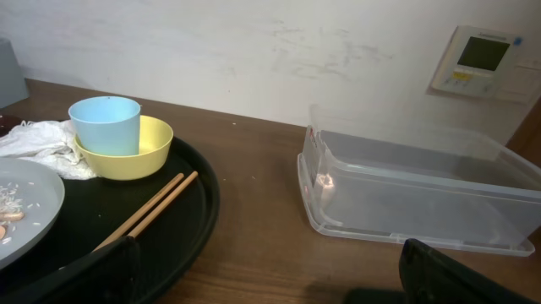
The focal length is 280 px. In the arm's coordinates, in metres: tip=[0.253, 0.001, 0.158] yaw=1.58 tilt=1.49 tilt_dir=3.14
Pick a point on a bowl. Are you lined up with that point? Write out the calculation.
Bowl: at (121, 168)
Spot straight below the gripper: below the picture
Offset right in the picture ≈ -0.162 m
Offset up in the picture ≈ 0.218 m
Picture right, in the arm's axes = (cos(yaw), sin(yaw)) = (cos(1.58), sin(1.58)) = (-0.009, 1.000)
Picture up, in the arm's axes = (-sin(yaw), cos(yaw)) = (-1.000, -0.009)
Move = offset right · picture right + offset up · picture up = -0.162 · (-0.009, 1.000) + 0.218 · (-1.000, -0.009) = (-0.217, -0.164) m
New position = tip + move = (0.253, 0.001) + (-0.217, -0.164) = (0.036, -0.163) m
Length of the move = √((-0.217)² + (-0.164)²) = 0.272 m
Lined up (within 0.02 m)? 0.272 ≥ 0.02, so no
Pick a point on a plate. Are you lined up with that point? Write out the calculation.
Plate: at (29, 180)
Spot straight below the gripper: below the picture
Offset right in the picture ≈ -0.260 m
Offset up in the picture ≈ 0.195 m
Picture right, in the arm's axes = (cos(yaw), sin(yaw)) = (cos(1.58), sin(1.58)) = (-0.009, 1.000)
Picture up, in the arm's axes = (-sin(yaw), cos(yaw)) = (-1.000, -0.009)
Move = offset right · picture right + offset up · picture up = -0.260 · (-0.009, 1.000) + 0.195 · (-1.000, -0.009) = (-0.193, -0.262) m
New position = tip + move = (0.253, 0.001) + (-0.193, -0.262) = (0.060, -0.261) m
Length of the move = √((-0.193)² + (-0.262)²) = 0.325 m
Lined up (within 0.02 m)? 0.325 ≥ 0.02, so no
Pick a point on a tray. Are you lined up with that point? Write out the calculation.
Tray: at (102, 201)
Spot straight below the gripper: below the picture
Offset right in the picture ≈ -0.172 m
Offset up in the picture ≈ 0.187 m
Picture right, in the arm's axes = (cos(yaw), sin(yaw)) = (cos(1.58), sin(1.58)) = (-0.009, 1.000)
Picture up, in the arm's axes = (-sin(yaw), cos(yaw)) = (-1.000, -0.009)
Move = offset right · picture right + offset up · picture up = -0.172 · (-0.009, 1.000) + 0.187 · (-1.000, -0.009) = (-0.185, -0.174) m
New position = tip + move = (0.253, 0.001) + (-0.185, -0.174) = (0.068, -0.173) m
Length of the move = √((-0.185)² + (-0.174)²) = 0.254 m
Lined up (within 0.02 m)? 0.254 ≥ 0.02, so no
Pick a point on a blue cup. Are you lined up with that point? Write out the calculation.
Blue cup: at (113, 132)
Spot straight below the gripper: below the picture
Offset right in the picture ≈ -0.169 m
Offset up in the picture ≈ 0.223 m
Picture right, in the arm's axes = (cos(yaw), sin(yaw)) = (cos(1.58), sin(1.58)) = (-0.009, 1.000)
Picture up, in the arm's axes = (-sin(yaw), cos(yaw)) = (-1.000, -0.009)
Move = offset right · picture right + offset up · picture up = -0.169 · (-0.009, 1.000) + 0.223 · (-1.000, -0.009) = (-0.221, -0.171) m
New position = tip + move = (0.253, 0.001) + (-0.221, -0.171) = (0.032, -0.170) m
Length of the move = √((-0.221)² + (-0.171)²) = 0.279 m
Lined up (within 0.02 m)? 0.279 ≥ 0.02, so no
